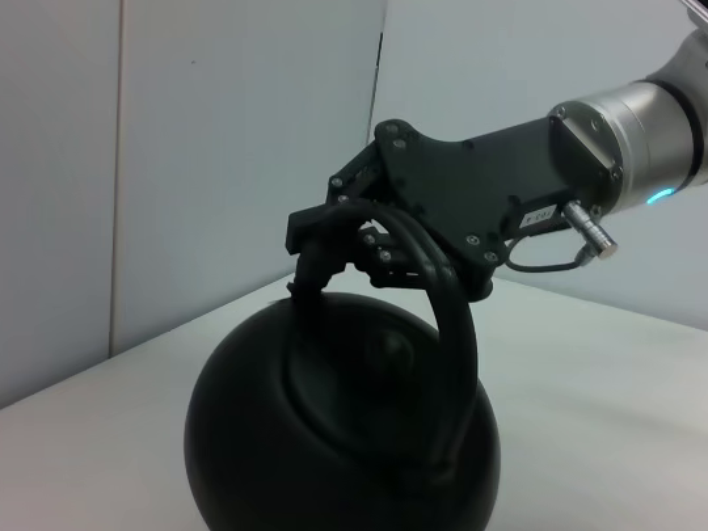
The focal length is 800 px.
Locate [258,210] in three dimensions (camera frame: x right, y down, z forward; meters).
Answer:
(-0.086, -0.050, 0.723)

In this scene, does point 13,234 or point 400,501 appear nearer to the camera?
point 400,501

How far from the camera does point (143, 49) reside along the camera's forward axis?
0.528 meters

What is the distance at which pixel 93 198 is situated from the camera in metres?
0.522

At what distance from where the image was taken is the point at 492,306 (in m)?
0.790

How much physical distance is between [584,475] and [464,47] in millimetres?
482

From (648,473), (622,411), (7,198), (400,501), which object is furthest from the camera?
(622,411)

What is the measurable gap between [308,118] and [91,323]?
0.309 meters

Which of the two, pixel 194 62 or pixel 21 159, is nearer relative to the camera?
pixel 21 159

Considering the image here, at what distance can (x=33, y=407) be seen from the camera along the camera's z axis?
1.650 ft

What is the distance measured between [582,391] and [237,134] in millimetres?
343

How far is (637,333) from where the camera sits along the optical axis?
76.3cm

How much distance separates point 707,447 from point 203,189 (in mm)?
413

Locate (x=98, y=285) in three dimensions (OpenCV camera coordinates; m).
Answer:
(-0.177, 0.014, 0.551)

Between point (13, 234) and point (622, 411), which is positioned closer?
point (13, 234)

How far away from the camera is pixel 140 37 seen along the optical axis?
523 mm

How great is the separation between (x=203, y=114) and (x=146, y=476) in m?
0.284

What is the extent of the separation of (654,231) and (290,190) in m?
0.360

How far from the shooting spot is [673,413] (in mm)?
606

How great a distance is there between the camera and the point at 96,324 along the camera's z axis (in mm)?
560

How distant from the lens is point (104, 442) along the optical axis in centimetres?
47.4

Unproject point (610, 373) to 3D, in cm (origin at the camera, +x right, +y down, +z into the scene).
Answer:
(21.0, 8.8, 66.6)

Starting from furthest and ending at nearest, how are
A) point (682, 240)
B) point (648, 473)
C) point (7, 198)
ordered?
point (682, 240), point (648, 473), point (7, 198)
